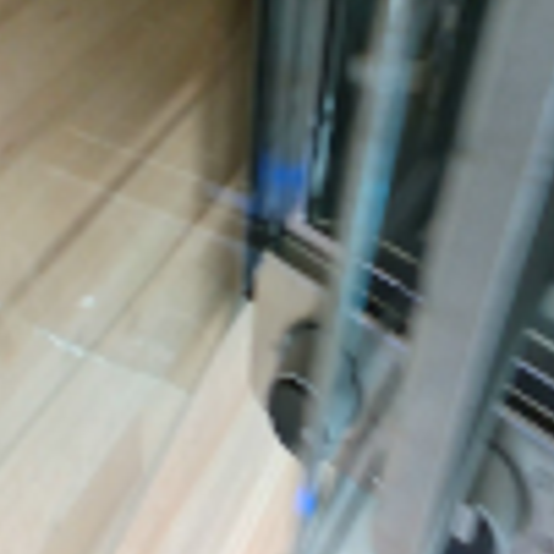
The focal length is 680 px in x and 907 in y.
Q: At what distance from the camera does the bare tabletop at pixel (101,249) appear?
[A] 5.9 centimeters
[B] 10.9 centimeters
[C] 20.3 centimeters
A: C
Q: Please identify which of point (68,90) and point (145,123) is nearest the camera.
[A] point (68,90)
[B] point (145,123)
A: A
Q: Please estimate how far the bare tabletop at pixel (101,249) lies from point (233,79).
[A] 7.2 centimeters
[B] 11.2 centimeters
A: A
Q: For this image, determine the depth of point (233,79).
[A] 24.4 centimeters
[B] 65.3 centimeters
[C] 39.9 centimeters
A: A
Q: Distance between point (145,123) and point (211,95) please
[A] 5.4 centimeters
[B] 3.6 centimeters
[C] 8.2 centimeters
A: B
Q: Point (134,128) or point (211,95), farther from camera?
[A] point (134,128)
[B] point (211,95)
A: B
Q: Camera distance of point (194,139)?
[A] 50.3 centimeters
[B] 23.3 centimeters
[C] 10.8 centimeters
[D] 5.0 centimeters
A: B
